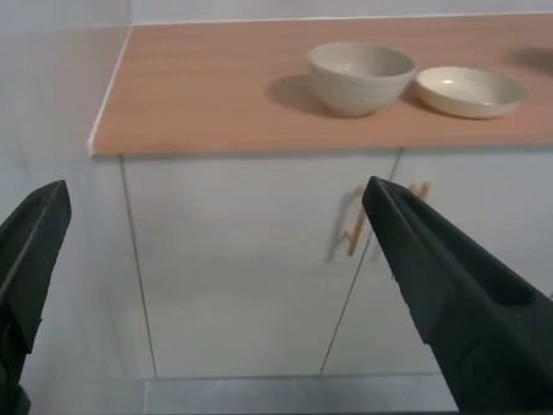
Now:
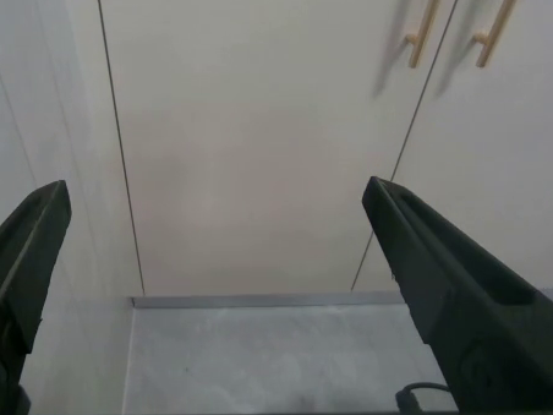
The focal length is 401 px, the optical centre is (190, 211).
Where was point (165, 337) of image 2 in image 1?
[172, 405]
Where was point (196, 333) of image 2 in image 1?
[196, 402]
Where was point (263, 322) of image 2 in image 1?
[251, 392]
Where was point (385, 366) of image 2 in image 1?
out of view
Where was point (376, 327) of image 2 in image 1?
[342, 397]
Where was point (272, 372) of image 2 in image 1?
out of view
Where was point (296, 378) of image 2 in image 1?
out of view
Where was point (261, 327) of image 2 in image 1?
[249, 396]
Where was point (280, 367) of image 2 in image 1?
out of view
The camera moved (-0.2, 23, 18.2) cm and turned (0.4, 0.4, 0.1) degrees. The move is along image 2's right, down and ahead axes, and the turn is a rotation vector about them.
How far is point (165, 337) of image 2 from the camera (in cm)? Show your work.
Same point in image 1: (172, 405)
Lens distortion: small
Corrected for the turn = (172, 405) rotated by (-0.4, -0.4, -0.1) degrees = (169, 409)
Disparity in y = 409 - 337 = 72 px
Pixels from centre = 409 - 211 = 198 px
Depth = (focal length · move down - pixels from centre · move ahead) / disparity = (401 · 23 - 198 · 18.2) / 72 = (9223 - 3603.6) / 72 = 5619.4 / 72 = 78.0 cm
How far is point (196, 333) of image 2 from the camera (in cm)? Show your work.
Same point in image 1: (196, 402)
Lens distortion: small
Corrected for the turn = (196, 402) rotated by (-0.4, -0.4, -0.1) degrees = (194, 405)
Disparity in y = 405 - 333 = 72 px
Pixels from centre = 405 - 211 = 194 px
Depth = (focal length · move down - pixels from centre · move ahead) / disparity = (401 · 23 - 194 · 18.2) / 72 = (9223 - 3530.8) / 72 = 5692.2 / 72 = 79.1 cm
